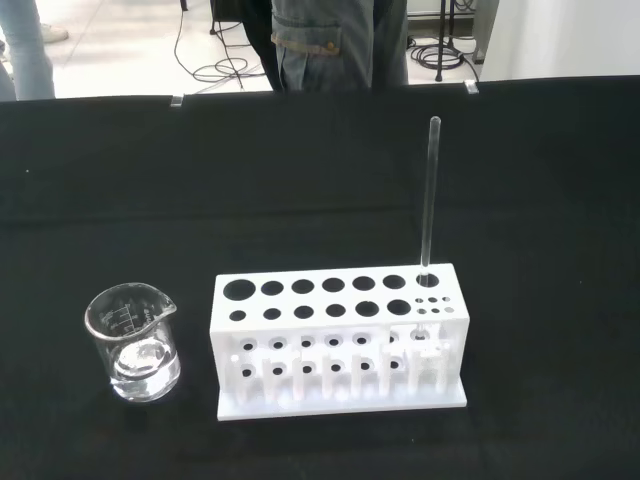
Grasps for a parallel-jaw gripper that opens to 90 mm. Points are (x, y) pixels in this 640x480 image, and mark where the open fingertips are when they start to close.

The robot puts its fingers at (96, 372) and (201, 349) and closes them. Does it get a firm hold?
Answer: No

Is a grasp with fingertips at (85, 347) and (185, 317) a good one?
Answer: Yes

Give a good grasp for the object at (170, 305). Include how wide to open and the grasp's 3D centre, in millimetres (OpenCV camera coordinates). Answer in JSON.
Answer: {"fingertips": [[83, 347], [183, 313]], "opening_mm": 90, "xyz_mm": [-172, 81, 562]}

